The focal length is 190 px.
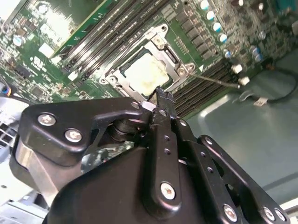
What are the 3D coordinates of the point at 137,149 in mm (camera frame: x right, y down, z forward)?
(-5, 18, 85)

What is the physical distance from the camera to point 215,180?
3.05 inches

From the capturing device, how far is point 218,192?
0.234ft

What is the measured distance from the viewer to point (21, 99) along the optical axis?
8.99 inches

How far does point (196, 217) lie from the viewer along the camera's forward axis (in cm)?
6.5

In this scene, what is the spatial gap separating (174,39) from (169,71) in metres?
0.04

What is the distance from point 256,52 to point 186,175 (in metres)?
0.19

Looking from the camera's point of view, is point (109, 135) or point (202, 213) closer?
point (202, 213)

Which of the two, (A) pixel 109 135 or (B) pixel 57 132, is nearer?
(B) pixel 57 132

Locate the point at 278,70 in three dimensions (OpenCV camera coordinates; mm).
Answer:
(149, -46, 209)

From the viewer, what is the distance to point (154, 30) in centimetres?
19.8

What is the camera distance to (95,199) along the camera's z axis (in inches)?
2.19

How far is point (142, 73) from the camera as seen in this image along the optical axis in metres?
0.22

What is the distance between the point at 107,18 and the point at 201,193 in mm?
183

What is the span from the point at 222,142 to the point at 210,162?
0.13 meters

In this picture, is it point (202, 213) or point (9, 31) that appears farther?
point (9, 31)

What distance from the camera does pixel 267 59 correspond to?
22.2 centimetres

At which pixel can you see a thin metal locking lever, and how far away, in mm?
[209, 80], 232 mm

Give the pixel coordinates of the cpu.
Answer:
(146, 75)
